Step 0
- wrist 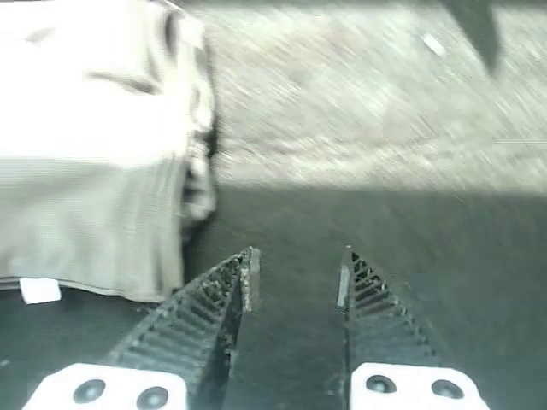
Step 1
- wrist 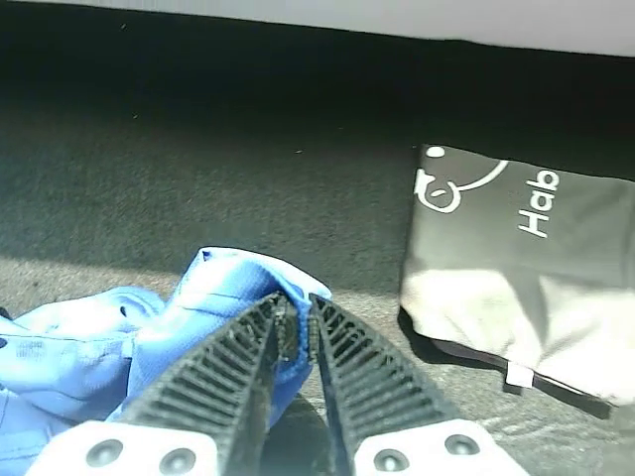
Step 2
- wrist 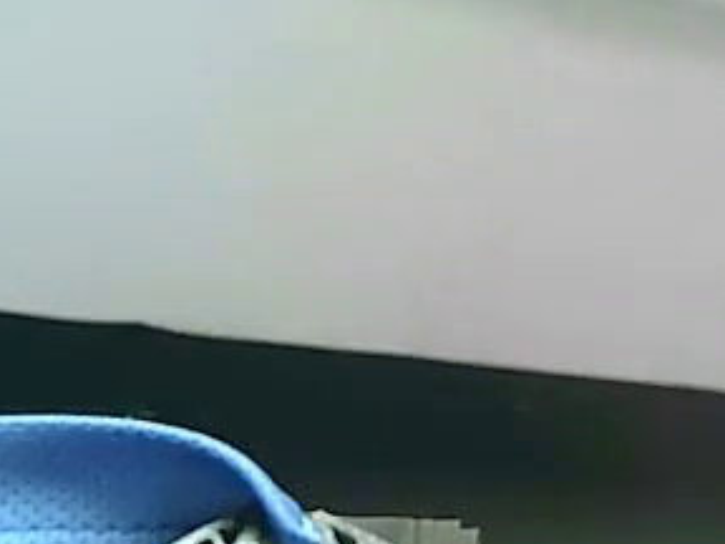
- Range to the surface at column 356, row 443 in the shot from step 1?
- Approximately 0.082 metres
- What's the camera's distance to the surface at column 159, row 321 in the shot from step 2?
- Approximately 0.560 metres
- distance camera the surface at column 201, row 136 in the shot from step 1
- Approximately 0.352 metres
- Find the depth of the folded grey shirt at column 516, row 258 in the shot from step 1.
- Approximately 0.301 metres
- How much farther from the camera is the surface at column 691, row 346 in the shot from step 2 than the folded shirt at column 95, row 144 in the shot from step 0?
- 0.414 metres
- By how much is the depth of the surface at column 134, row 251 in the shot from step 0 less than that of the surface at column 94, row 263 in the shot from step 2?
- 0.316 metres
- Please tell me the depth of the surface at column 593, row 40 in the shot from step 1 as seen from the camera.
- Approximately 0.359 metres
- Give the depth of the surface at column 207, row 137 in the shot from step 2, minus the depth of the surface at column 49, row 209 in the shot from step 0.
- 0.286 metres
